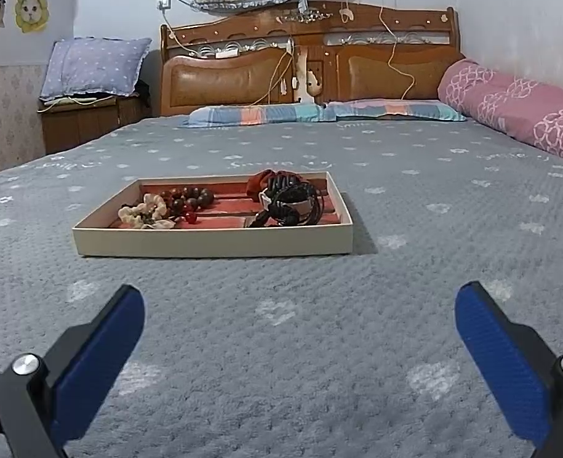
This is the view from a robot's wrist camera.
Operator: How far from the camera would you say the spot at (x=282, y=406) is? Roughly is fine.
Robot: 0.2 metres
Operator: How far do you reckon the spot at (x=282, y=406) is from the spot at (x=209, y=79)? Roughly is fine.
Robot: 2.0 metres
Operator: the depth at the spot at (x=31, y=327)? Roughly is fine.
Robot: 0.3 metres
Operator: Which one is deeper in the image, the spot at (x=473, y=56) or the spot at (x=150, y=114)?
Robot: the spot at (x=150, y=114)
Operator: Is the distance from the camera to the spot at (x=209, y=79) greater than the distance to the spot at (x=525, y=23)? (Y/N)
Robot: Y
